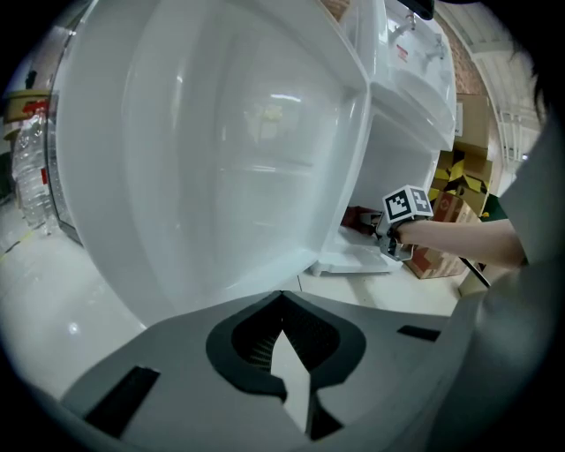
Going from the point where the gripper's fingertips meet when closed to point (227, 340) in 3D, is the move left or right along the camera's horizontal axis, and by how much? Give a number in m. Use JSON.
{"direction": "left", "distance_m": 0.033}

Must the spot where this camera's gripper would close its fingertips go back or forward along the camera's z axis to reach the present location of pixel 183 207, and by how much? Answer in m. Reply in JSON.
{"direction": "back", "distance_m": 0.029}

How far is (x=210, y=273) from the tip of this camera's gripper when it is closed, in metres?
0.085

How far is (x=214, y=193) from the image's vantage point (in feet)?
0.322

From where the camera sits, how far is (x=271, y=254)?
0.201 meters

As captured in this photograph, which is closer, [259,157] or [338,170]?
[259,157]

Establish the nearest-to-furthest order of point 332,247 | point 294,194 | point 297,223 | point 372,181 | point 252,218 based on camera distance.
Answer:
point 252,218, point 294,194, point 297,223, point 332,247, point 372,181

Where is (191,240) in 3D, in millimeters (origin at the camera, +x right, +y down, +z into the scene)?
(-75, 13, 96)

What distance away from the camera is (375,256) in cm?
33.1

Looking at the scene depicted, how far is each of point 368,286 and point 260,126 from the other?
15.75 inches

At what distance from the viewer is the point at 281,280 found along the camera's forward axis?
0.643 feet

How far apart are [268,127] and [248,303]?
0.147 meters

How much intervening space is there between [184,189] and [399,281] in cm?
54.3

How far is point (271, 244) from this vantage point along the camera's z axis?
190 millimetres

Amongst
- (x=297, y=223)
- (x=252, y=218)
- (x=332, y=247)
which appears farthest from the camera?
(x=332, y=247)

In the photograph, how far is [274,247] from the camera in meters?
0.199

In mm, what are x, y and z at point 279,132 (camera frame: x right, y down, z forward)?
(-3, -92, 117)

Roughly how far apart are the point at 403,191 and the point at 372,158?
8.87 inches

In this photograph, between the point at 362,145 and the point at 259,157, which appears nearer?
the point at 259,157

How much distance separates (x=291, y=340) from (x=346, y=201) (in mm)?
226

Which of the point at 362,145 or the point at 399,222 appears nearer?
the point at 362,145

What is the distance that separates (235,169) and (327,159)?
14.9 centimetres

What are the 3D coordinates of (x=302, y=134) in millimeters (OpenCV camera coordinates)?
(23, -106, 138)

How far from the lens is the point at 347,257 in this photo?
1.009ft

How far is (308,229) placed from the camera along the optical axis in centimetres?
24.7

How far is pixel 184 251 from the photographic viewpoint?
0.303 feet

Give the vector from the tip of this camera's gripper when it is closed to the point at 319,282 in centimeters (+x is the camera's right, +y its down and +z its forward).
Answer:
(7.5, 7.9, 17.4)
